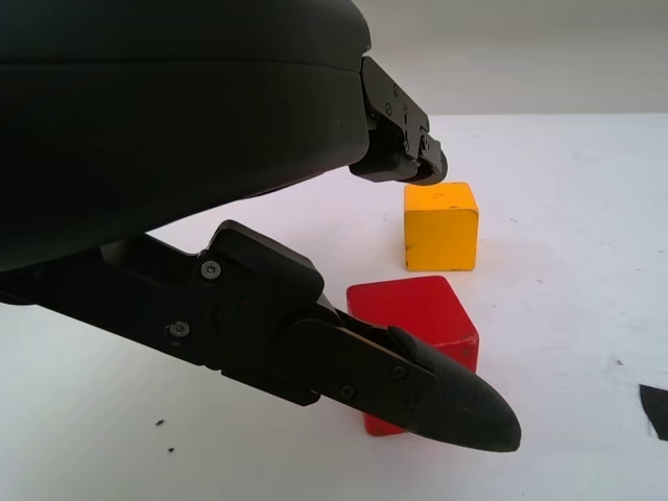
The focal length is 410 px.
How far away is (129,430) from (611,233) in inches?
13.34

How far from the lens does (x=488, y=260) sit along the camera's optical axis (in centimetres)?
29.3

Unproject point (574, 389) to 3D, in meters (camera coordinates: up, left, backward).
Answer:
(-0.069, -0.116, -0.195)

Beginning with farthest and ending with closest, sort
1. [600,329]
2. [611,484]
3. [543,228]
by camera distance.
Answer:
[543,228] → [600,329] → [611,484]

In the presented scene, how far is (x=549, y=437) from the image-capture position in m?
0.175

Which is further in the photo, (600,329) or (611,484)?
(600,329)

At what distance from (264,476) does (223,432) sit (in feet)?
0.108

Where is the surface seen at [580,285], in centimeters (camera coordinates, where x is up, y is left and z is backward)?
(-2.5, -15.9, -26.1)

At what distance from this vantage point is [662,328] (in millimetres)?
225

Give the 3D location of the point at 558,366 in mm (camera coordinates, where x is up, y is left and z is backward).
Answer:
(-61, -116, -208)

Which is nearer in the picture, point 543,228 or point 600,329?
point 600,329

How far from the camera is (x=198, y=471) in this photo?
17.6 cm

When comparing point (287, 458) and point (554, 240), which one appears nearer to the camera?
point (287, 458)

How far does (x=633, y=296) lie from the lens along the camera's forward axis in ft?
0.814

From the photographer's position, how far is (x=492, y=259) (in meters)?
0.294

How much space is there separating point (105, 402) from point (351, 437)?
13.0 centimetres

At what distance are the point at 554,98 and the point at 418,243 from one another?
41.6cm

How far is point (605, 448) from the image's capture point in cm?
16.8

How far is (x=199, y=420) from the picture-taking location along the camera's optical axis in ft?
0.651

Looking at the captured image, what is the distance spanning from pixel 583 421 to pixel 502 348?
0.052 m

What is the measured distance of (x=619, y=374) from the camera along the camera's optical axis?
0.200 metres

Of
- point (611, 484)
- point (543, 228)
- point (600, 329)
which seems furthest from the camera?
point (543, 228)

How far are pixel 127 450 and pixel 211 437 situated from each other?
0.038 metres
